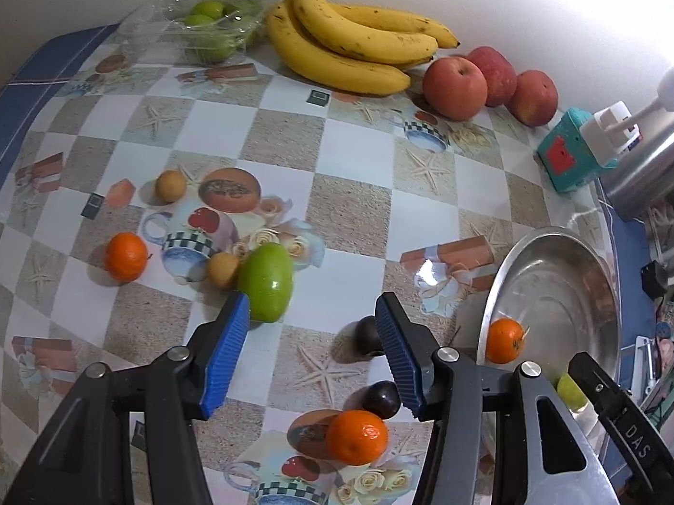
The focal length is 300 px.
The width of the green mango at (x=266, y=274) is 1.4in.
As for the dark fruit at (x=380, y=397) and the orange at (x=356, y=436), the farther away is the dark fruit.
Judging from the image, the green mango at (x=266, y=274) is about 2.0in long.
